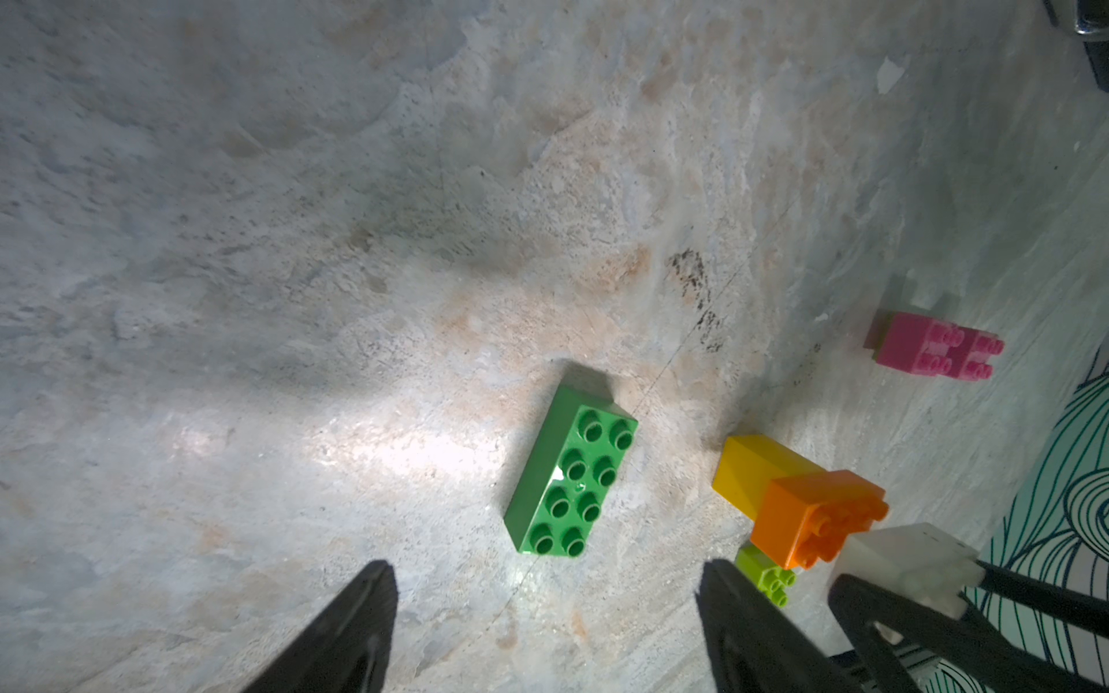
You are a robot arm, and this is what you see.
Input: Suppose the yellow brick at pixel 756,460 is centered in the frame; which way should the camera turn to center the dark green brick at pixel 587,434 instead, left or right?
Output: left
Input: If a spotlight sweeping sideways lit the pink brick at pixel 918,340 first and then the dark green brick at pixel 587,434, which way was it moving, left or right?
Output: left
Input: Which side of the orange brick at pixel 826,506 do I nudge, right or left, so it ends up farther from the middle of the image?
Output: left
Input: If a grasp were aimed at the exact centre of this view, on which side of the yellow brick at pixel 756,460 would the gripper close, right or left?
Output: left
